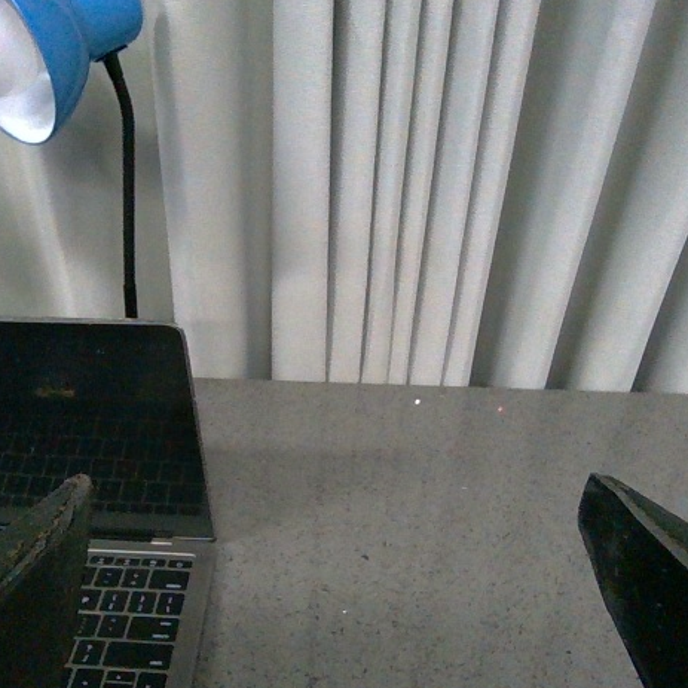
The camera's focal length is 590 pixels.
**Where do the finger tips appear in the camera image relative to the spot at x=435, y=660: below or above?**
Above.

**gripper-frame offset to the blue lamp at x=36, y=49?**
Left: 0.154 m, up: 0.055 m, forward: 0.318 m.

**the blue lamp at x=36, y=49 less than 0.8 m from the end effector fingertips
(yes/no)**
Yes.

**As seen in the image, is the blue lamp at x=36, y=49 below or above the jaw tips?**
Above.

